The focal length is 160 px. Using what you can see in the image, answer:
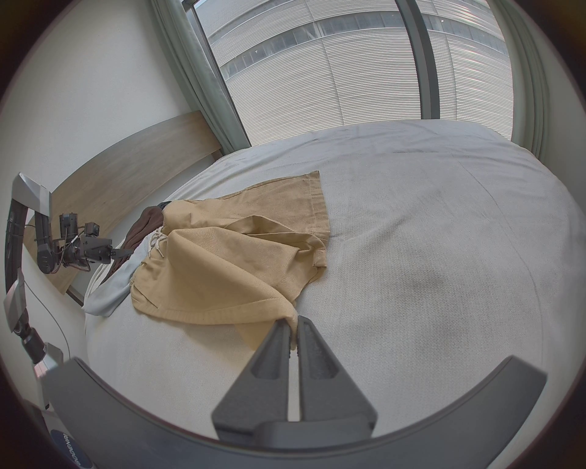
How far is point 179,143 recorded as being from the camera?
2.935 ft

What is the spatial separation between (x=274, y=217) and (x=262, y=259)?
12.1 cm

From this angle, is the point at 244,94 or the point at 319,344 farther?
the point at 244,94

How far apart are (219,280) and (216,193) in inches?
18.13

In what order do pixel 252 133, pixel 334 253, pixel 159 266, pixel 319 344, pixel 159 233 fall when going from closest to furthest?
pixel 319 344
pixel 334 253
pixel 159 266
pixel 159 233
pixel 252 133

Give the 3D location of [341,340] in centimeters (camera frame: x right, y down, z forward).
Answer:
(4.0, 8.8, 11.3)

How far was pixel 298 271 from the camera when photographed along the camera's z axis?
0.536 feet

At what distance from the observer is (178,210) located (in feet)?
0.996

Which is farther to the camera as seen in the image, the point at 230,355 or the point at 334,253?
the point at 334,253

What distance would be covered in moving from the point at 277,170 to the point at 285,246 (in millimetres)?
359

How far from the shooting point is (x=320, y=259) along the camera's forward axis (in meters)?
0.160

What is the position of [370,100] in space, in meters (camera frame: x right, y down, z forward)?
(0.488, -0.834, 0.729)

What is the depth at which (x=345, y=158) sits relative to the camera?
38.1 cm

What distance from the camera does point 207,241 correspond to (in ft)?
0.521

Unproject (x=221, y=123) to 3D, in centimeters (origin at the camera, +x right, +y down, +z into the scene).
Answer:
(-56.0, -87.5, 102.1)

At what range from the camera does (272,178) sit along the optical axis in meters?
0.417

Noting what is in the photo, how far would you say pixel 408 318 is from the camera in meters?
0.101

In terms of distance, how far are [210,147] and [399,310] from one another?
1496 mm

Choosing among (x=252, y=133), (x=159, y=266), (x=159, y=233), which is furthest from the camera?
(x=252, y=133)

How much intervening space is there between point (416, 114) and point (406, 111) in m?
0.067

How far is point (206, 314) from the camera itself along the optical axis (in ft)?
0.458

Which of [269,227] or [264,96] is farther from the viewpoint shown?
[264,96]

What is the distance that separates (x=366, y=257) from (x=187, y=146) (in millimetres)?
1354
